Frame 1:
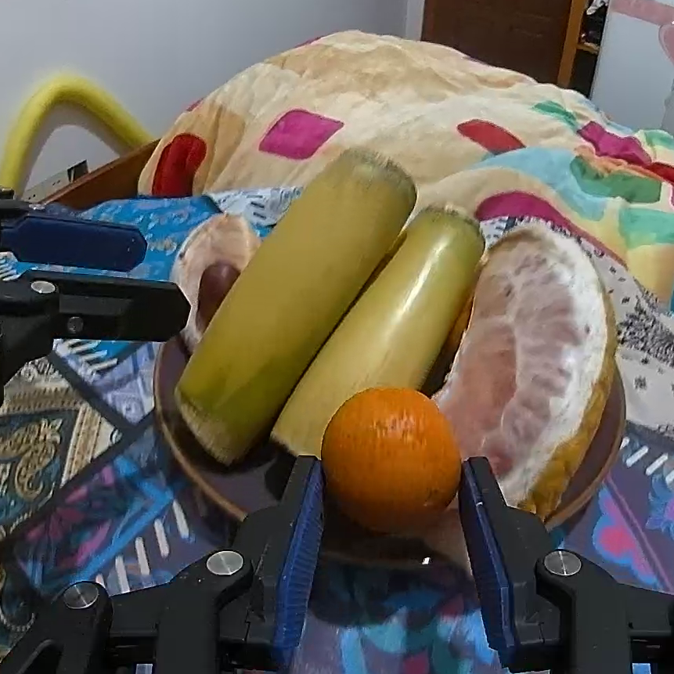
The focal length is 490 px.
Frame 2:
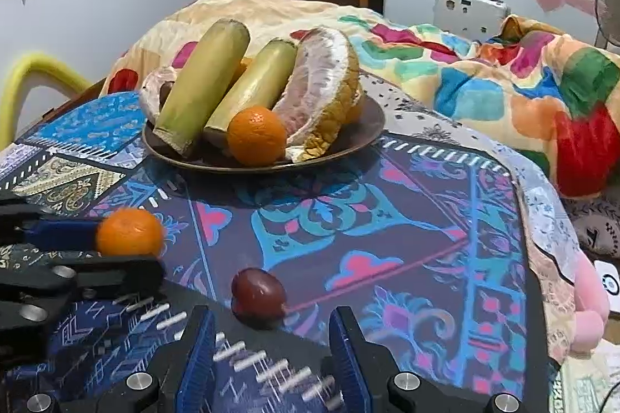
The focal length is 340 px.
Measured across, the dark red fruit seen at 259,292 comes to 1.0 inches.
